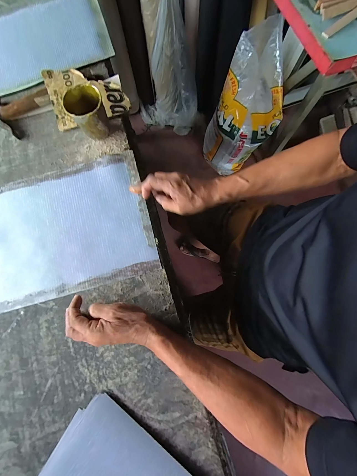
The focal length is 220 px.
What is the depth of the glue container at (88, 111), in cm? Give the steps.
Edges: (77, 84), (93, 139)
Physical size ~ 11.2 cm
Size in the image = sqrt((93 - 77)**2 + (139 - 84)**2) = 57 px
Distance from the camera = focal length * physical size / size in the image = 220 * 11.2 / 57 = 43.2 cm
